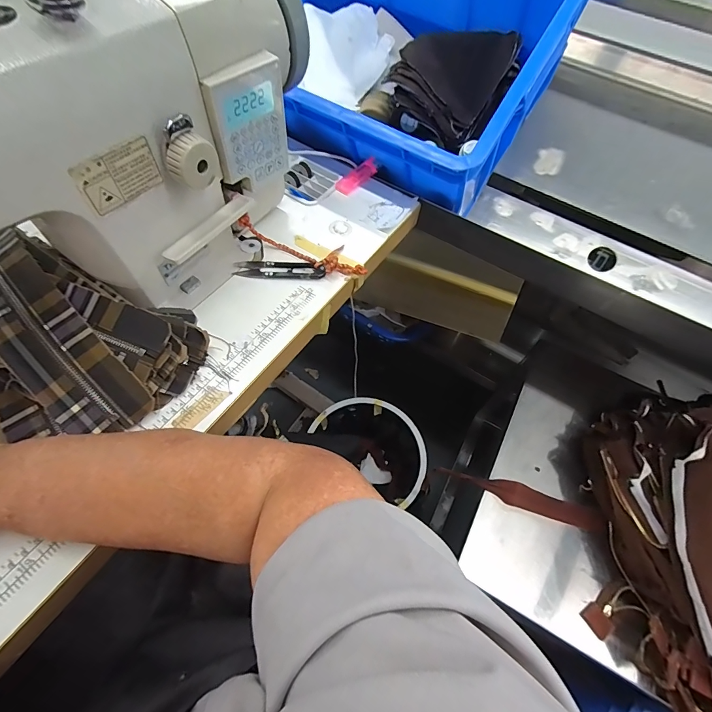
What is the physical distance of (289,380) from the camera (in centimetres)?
108.9

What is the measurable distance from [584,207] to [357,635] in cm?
64.6

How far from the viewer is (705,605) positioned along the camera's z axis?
424 millimetres

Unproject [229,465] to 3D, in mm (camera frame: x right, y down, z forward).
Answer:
(-86, 75, 253)

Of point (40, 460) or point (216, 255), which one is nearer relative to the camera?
point (40, 460)

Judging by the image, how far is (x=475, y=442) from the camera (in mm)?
961

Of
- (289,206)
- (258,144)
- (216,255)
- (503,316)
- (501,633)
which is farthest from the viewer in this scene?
(503,316)

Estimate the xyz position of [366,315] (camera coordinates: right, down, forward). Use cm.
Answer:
(2.3, -8.7, 80.2)

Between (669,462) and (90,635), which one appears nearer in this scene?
(90,635)

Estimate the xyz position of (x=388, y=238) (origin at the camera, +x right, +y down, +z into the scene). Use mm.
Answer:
(40, -147, 462)

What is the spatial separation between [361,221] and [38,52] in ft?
1.046

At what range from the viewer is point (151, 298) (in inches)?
14.48

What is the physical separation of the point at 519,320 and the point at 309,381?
0.648m

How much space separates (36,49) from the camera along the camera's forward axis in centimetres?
21.6

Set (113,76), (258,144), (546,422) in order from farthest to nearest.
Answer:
(546,422)
(258,144)
(113,76)

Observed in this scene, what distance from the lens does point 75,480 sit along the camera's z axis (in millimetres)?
253

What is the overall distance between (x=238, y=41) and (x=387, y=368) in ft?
2.805

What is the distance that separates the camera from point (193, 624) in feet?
1.327

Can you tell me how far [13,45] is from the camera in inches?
8.33

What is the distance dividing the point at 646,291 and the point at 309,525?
0.586 m

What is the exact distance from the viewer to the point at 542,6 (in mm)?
527

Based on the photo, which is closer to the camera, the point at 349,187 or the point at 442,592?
the point at 442,592

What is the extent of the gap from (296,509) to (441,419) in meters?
0.916
